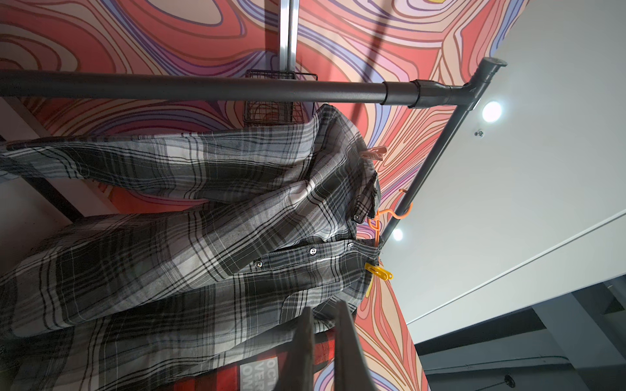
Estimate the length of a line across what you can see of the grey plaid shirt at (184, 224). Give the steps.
Real size ~ 33.0 cm
Edge pixels: (174, 135), (202, 371)
Apparent size = sqrt((202 - 174)**2 + (371 - 135)**2) = 238 px
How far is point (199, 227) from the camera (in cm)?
30.4
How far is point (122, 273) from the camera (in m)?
0.276
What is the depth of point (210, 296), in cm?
34.6
